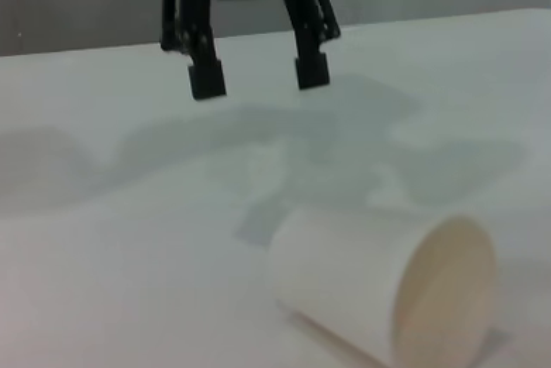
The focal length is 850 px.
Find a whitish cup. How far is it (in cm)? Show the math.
Position in the image: (348, 272)
Edge pixels: (275, 293), (490, 308)
Size in pixels = sqrt((490 - 275)^2 + (308 - 293)^2) = 216 px
True size ≈ 9.7 cm
Distance from the camera = focal length * true size / size in pixels = 850 * 9.7 / 216 = 38.2 cm
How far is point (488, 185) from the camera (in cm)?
52.8
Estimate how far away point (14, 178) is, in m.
0.52
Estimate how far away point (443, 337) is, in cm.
36.7
